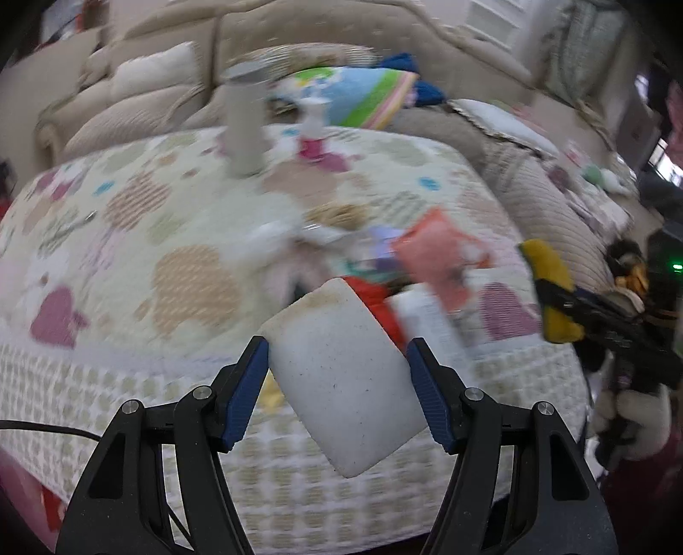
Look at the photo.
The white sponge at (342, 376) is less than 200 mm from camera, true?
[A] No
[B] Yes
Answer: B
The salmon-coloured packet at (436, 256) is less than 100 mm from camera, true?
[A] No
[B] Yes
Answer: A
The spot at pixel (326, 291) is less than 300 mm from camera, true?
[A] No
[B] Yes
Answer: B
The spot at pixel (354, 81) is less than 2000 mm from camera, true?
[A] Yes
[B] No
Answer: A
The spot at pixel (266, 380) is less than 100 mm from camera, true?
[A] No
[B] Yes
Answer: A
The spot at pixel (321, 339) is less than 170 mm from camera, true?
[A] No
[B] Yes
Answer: B
